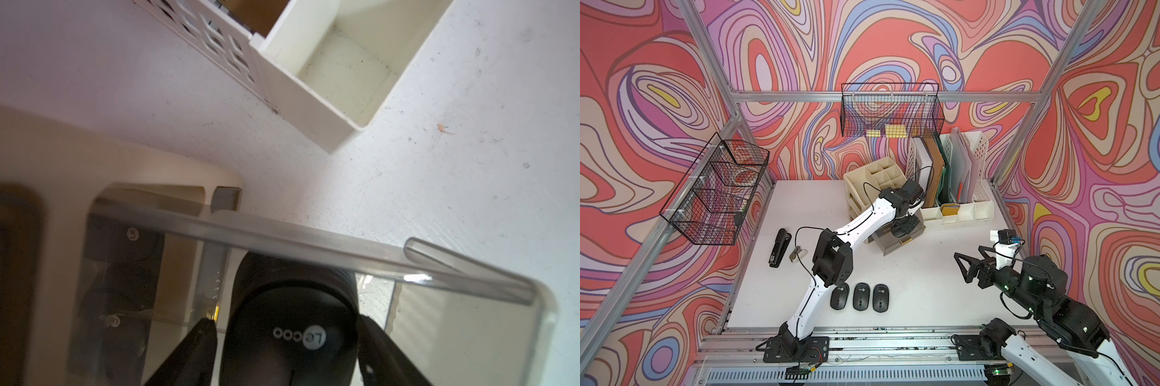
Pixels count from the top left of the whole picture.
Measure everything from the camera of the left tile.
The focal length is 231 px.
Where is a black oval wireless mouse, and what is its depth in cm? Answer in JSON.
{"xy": [292, 355], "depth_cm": 8.5}
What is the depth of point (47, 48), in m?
0.206
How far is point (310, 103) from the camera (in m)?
0.123
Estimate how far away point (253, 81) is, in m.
0.174
